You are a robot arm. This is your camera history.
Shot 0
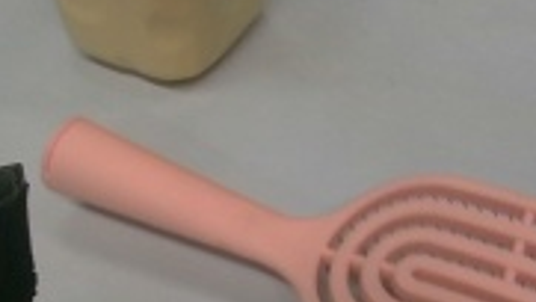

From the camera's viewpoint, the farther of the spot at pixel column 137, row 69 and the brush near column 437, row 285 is the spot at pixel column 137, row 69.
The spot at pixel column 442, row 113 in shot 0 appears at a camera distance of 0.283m.
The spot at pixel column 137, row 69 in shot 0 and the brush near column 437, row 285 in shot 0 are 0.173m apart.
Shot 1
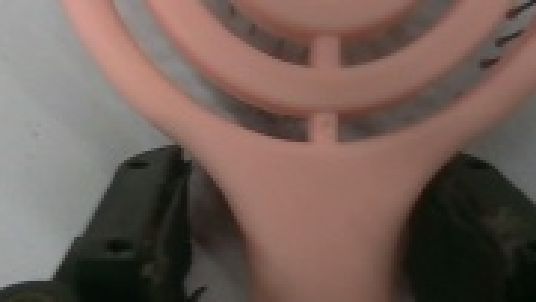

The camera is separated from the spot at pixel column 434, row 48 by 0.079m.
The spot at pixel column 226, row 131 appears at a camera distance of 0.074m.
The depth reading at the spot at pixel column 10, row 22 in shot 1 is 0.108m.
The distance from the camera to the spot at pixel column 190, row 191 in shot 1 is 0.106m.
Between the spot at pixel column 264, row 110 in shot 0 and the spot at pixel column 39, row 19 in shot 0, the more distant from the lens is the spot at pixel column 39, row 19 in shot 0.
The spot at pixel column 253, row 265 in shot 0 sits 0.235m from the camera.
